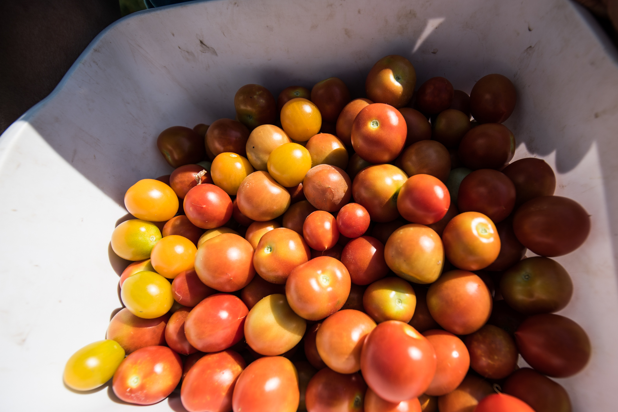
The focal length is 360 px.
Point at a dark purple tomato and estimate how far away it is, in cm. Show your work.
Pixel: (554, 344)
Endpoints: (517, 330), (588, 360)
Span in the image = sqrt((588 - 517)^2 + (360 - 330)^2) = 77 px
Real span: about 3.6 cm
Depth = focal length * real span / span in the image = 360 * 3.6 / 77 = 16.8 cm
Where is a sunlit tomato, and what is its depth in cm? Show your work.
Pixel: (397, 362)
Endpoints: (382, 322), (411, 398)
Span in the image = sqrt((411 - 382)^2 + (398 - 322)^2) = 81 px
Real span: about 3.4 cm
Depth = focal length * real span / span in the image = 360 * 3.4 / 81 = 15.1 cm
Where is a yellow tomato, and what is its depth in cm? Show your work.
Pixel: (93, 365)
Endpoints: (66, 383), (120, 346)
Span in the image = sqrt((120 - 66)^2 + (383 - 346)^2) = 65 px
Real span: about 3.3 cm
Depth = focal length * real span / span in the image = 360 * 3.3 / 65 = 18.3 cm
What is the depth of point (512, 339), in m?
0.185
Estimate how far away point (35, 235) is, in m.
0.192
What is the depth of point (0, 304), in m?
0.174
